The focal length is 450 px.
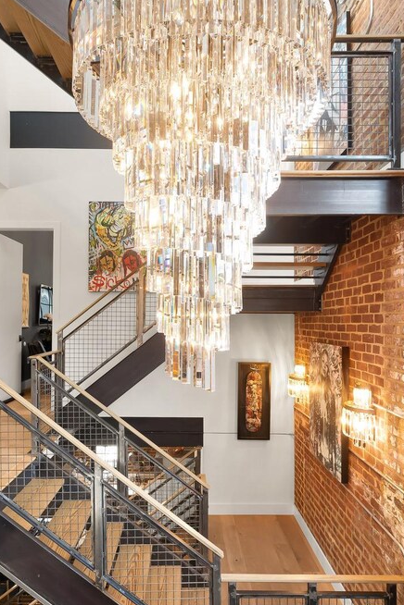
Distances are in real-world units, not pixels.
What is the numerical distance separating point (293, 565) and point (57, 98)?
260 inches

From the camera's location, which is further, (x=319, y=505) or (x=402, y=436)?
(x=319, y=505)

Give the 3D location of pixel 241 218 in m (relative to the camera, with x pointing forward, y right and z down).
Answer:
(1.43, 0.12, -0.26)

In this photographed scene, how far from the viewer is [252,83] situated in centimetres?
129

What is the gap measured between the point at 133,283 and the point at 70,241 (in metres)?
1.47

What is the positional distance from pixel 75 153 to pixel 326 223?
3789mm

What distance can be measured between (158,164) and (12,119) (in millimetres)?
5809

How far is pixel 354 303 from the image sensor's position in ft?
13.1

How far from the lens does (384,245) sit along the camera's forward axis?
134 inches

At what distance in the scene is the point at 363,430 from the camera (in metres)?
3.38

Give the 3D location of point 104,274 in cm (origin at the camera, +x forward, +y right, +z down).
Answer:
(615, -134, -38)

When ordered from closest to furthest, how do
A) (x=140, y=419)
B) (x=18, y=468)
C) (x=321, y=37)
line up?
(x=321, y=37) → (x=18, y=468) → (x=140, y=419)

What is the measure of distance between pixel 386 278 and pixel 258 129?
2.37 meters

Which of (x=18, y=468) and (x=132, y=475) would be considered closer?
(x=18, y=468)

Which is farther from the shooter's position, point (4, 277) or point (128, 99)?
point (4, 277)

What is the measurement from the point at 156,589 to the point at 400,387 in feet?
8.38

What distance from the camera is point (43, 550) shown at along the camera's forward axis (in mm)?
2675

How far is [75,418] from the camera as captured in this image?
481 centimetres

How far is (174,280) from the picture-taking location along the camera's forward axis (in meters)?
1.45

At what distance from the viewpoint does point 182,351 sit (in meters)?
1.51

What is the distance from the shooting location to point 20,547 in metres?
2.67

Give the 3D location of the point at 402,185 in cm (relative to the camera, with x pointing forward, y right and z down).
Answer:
(304, 132, -77)

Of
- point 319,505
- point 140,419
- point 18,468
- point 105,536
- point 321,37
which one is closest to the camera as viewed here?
point 321,37
